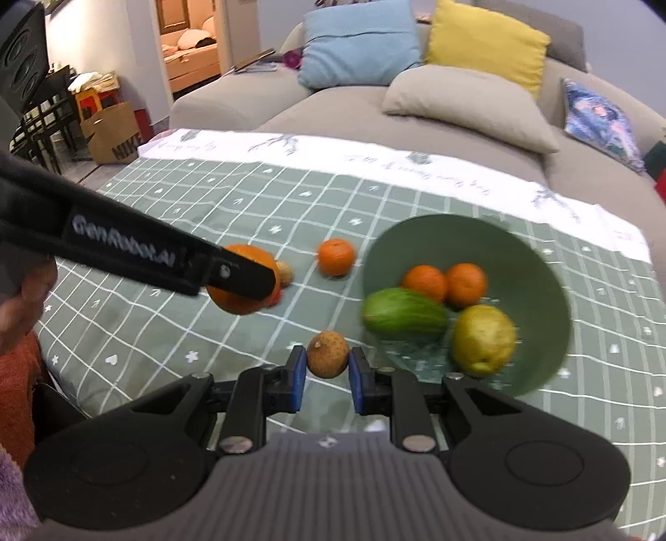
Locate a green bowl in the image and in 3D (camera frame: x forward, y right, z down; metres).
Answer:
(537,266), at (0.261, 0.207, -0.013)

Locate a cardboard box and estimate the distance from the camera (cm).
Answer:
(113,133), 144.6 cm

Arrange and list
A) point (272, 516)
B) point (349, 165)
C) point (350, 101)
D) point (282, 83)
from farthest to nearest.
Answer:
point (282, 83), point (350, 101), point (349, 165), point (272, 516)

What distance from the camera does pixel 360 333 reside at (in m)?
0.306

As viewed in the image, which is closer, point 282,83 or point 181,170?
point 181,170

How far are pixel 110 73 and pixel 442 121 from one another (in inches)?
92.97

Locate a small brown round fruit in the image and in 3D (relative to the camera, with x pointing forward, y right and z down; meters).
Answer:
(328, 354), at (0.150, 0.000, 0.036)

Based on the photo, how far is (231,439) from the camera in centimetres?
5.8

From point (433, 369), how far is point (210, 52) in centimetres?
405.6

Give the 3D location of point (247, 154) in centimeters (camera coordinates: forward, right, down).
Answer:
(58.6, -16.7, -25.6)

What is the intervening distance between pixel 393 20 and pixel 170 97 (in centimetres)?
187.2

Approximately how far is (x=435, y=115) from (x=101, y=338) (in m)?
0.785

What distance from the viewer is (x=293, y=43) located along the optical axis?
1.040 m

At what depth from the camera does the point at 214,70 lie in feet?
9.841

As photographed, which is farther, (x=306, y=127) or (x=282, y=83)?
(x=282, y=83)

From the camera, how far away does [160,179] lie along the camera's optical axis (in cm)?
54.4

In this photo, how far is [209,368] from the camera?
0.280 metres

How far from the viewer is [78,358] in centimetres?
27.6

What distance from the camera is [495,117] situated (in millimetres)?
583

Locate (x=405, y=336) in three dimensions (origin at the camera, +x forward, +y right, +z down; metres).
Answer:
(0.200, 0.050, 0.037)

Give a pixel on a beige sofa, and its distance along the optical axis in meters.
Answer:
(451, 144), 0.598 meters
